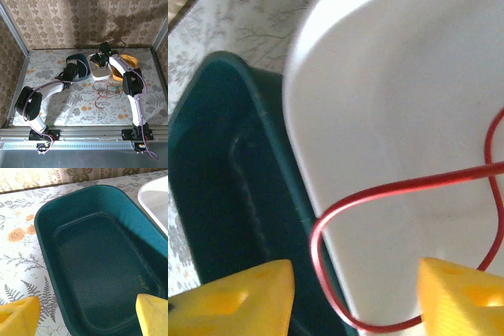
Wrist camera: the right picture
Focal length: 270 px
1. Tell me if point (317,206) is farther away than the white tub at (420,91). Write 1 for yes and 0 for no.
0
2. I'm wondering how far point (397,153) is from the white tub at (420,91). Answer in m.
0.039 metres
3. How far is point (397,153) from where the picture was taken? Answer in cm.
16.8 centimetres
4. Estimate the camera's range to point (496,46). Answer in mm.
126 millimetres
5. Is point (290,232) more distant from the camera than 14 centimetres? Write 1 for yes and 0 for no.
1
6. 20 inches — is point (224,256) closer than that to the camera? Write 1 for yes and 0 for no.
1
